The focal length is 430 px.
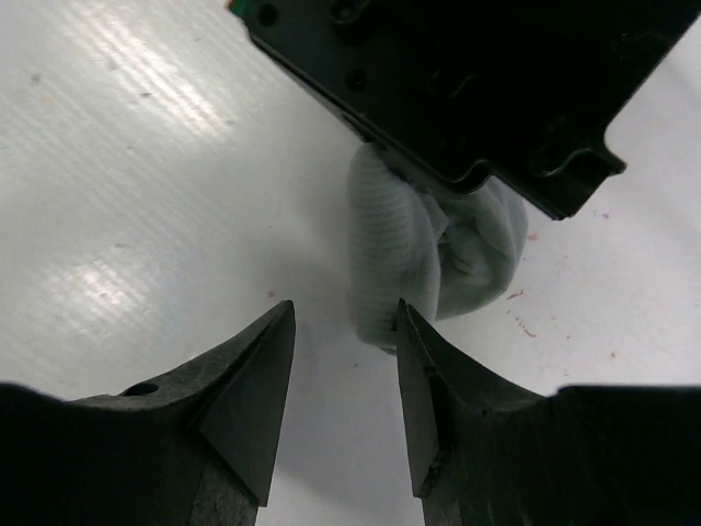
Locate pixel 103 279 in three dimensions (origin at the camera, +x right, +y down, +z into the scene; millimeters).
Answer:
(-91, 7, 151)

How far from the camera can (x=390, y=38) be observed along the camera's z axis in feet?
0.229

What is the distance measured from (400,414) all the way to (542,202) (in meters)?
0.132

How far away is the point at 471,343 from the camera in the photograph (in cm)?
18.7

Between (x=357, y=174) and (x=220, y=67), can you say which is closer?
(x=357, y=174)

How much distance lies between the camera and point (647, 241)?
20.8cm

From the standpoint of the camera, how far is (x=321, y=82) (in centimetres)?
7.5

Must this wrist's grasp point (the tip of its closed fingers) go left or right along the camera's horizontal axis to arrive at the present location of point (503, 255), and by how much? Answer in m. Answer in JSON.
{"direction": "right", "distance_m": 0.059}

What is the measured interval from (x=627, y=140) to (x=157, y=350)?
225mm

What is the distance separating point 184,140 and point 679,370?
0.254m

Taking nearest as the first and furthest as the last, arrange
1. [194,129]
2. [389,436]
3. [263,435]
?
[263,435] < [194,129] < [389,436]

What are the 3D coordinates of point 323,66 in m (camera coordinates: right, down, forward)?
(-0.006, -0.034, 0.074)

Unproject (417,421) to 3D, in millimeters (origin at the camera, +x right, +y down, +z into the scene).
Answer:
(12, 34, 91)

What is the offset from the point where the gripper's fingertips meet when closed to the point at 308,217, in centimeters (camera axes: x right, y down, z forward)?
(-1.5, -3.5, 1.8)

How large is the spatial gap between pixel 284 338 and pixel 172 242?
61 mm

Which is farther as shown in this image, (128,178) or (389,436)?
(389,436)

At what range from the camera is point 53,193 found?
0.480 ft

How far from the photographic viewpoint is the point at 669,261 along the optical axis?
0.694ft

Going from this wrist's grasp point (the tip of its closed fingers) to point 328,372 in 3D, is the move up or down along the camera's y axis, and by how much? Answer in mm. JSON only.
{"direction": "down", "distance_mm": 26}

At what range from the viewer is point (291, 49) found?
0.246 feet

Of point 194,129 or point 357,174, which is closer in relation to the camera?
point 357,174

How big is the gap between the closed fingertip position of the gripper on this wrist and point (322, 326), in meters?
0.025

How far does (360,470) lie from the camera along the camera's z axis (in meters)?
0.177

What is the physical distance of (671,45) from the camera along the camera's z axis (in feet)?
0.198

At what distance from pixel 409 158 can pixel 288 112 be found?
0.103 meters

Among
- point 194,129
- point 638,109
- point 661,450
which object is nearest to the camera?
point 661,450

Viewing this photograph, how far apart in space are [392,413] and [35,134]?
167mm
